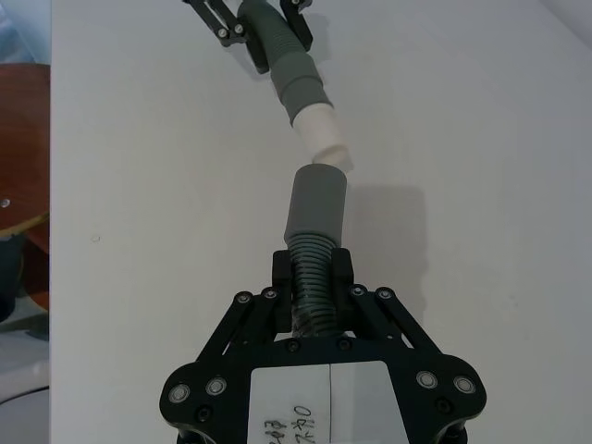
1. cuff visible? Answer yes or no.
yes
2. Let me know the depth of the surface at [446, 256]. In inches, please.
I'd estimate 8 inches.
